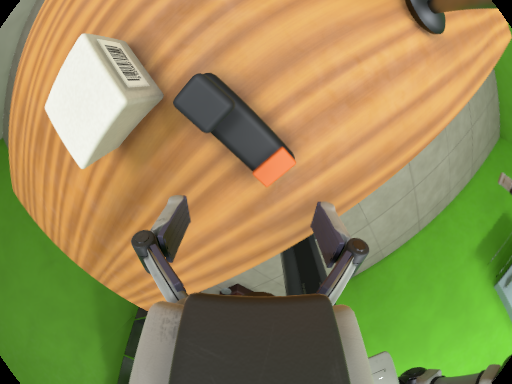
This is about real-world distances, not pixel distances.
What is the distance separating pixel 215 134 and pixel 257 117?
53 millimetres

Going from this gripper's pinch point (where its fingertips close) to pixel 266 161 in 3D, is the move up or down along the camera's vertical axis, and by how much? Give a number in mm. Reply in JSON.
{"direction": "up", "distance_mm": 51}

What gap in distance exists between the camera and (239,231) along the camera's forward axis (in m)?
0.319

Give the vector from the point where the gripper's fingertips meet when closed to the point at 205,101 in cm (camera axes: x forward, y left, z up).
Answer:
(2.0, 4.5, 10.1)

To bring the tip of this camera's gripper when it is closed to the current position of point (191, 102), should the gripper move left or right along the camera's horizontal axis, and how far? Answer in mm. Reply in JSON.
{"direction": "left", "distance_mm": 59}

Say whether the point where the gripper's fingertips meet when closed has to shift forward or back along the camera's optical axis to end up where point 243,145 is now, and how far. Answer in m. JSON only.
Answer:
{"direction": "forward", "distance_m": 0.073}

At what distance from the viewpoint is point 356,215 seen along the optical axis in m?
1.440

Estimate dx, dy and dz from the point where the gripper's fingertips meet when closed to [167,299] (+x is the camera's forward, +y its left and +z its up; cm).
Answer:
(-7.0, 3.6, -3.3)

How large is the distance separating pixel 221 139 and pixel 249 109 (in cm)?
4.8

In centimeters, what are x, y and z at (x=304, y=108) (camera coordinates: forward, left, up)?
(21.3, -6.2, 10.7)

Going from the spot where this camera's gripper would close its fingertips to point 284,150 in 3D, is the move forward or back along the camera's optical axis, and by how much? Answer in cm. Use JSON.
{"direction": "forward", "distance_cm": 6.9}

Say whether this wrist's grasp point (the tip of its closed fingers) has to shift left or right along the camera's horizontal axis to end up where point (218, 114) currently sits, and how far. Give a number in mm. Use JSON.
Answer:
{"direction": "left", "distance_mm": 33}

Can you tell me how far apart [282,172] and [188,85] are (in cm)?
14.4

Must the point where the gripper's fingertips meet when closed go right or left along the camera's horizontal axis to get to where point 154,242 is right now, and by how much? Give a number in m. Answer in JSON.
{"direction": "left", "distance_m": 0.052}

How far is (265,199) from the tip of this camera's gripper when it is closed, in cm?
15.0

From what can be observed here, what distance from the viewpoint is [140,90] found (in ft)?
0.485

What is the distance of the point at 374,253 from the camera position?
5.778 feet

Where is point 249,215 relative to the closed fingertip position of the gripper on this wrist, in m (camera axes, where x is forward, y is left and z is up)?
(0.165, 0.008, -0.024)

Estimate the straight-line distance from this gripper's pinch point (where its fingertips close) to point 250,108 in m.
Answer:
0.127

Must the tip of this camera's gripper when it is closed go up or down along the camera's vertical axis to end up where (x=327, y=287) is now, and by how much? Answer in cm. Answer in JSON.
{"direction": "down", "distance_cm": 2.8}
